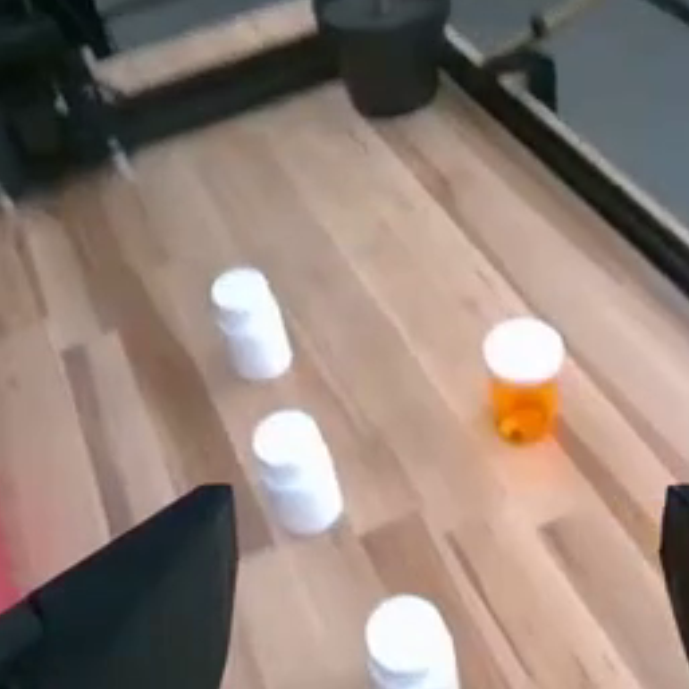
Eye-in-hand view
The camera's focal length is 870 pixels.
**Width of the white-capped bottle at (296, 462) please. (Unit: mm) A rough figure will do. Digits only.**
39

**how wide the white cap at (521, 341) is? (Unit: mm) A rough figure will do. Digits only.**
45

**need distance the white cap at (521, 341) to the white-capped bottle at (296, 462)
(Unit: mm) A rough figure will do. Digits only.**
146

